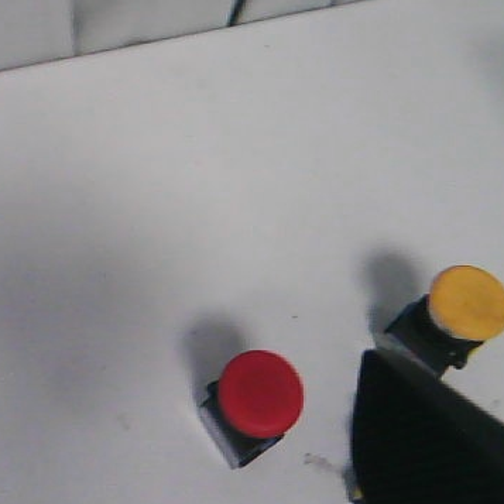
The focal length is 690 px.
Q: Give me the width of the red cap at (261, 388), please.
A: around 3.5 cm
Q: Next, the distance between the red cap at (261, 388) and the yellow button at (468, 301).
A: around 11.6 cm
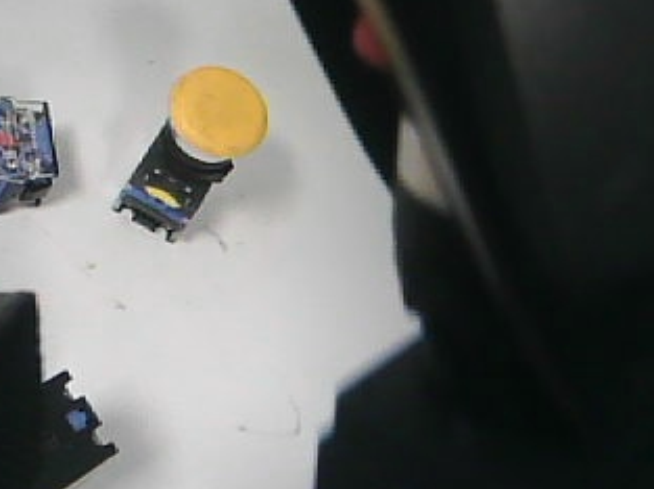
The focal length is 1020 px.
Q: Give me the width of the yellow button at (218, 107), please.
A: around 3.6 cm
